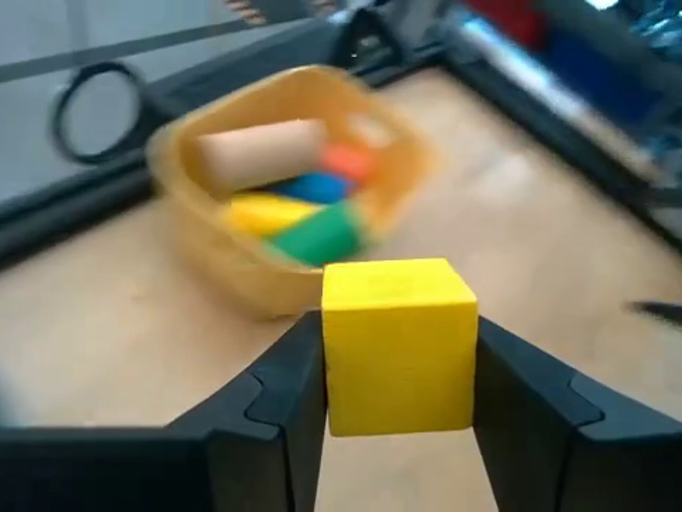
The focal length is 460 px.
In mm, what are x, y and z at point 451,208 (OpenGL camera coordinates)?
(86, 37, -361)

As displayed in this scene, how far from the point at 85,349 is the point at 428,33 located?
0.474 m

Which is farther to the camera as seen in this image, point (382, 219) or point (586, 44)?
point (586, 44)

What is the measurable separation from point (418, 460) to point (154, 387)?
129 mm

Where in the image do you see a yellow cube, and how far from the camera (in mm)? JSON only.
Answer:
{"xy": [398, 342], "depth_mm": 87}

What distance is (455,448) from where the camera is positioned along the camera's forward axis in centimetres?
23.5

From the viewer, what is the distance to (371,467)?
21.2 cm

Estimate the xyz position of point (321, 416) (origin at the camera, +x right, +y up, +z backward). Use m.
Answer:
(-0.004, -0.032, -0.091)

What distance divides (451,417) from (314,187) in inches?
7.56

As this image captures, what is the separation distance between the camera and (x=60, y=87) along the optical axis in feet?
4.411

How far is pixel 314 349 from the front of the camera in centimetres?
8.5

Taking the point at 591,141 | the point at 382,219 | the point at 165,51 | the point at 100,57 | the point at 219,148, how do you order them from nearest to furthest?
the point at 219,148 → the point at 382,219 → the point at 591,141 → the point at 100,57 → the point at 165,51

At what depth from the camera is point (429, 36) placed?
0.506m

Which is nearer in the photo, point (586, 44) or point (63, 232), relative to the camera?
point (63, 232)

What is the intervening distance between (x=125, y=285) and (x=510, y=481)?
19.6 cm

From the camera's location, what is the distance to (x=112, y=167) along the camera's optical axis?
236mm

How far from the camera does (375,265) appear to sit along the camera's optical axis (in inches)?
4.31

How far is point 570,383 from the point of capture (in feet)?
0.229
